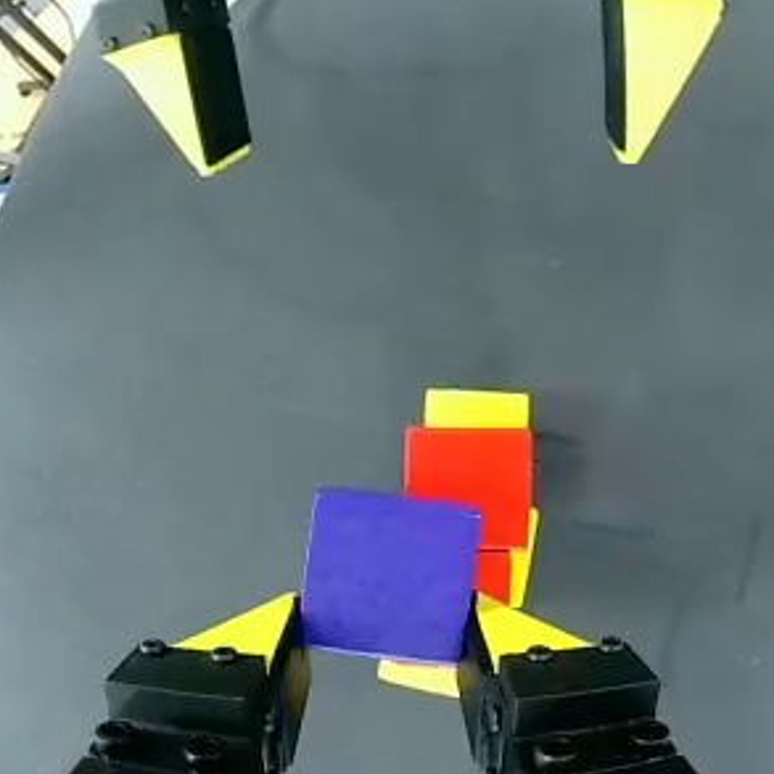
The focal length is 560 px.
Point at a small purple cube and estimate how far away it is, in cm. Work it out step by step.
Pixel: (389, 569)
Edge pixels: (308, 564), (470, 586)
Apparent size = √((470 − 308)² + (586 − 564)²) = 163 px
Physical size ≈ 2.8 cm
Depth = focal length × physical size / apparent size = 560 × 2.8 / 163 = 9.6 cm
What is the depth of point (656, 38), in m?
0.075
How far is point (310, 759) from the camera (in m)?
0.239
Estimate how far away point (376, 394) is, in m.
0.257
